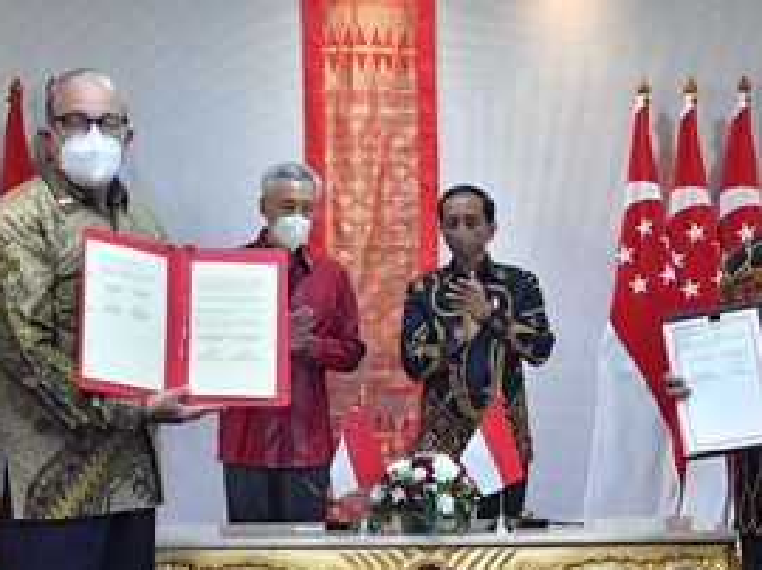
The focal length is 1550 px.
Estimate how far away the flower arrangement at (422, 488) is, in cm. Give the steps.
Edge pixels: (368, 494), (478, 494)
True size ≈ 26.4 cm
Size in the image = 478 - 368 = 110 px
Depth = focal length * true size / size in the image = 1550 * 26.4 / 110 = 372.0 cm
